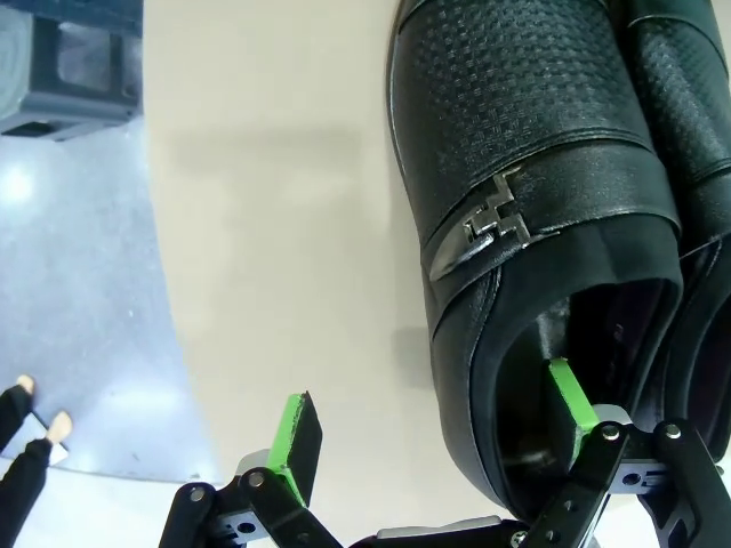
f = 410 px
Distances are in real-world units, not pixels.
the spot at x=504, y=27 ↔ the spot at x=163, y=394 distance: 1.41 m
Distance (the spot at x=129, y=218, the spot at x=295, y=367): 1.07 m
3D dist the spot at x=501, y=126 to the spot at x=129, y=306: 1.28 m
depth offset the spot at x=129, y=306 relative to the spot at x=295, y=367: 0.92 m
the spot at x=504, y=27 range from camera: 0.11 m
